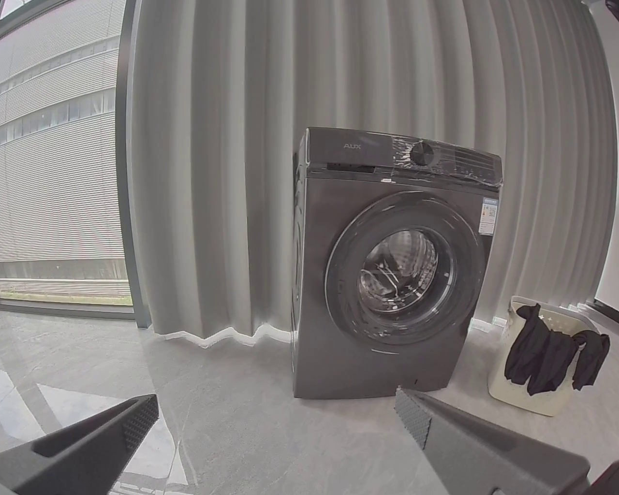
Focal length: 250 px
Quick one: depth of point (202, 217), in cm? The camera is 94.4 cm from point (202, 217).
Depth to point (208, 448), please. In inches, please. The camera is 21.3 in from point (208, 448).
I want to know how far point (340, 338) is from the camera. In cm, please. That's 71.7 cm.
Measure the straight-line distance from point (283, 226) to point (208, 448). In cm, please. Around 83.1 cm, point to point.
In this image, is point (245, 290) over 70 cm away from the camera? yes
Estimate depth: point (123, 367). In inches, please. Depth: 31.1 in.
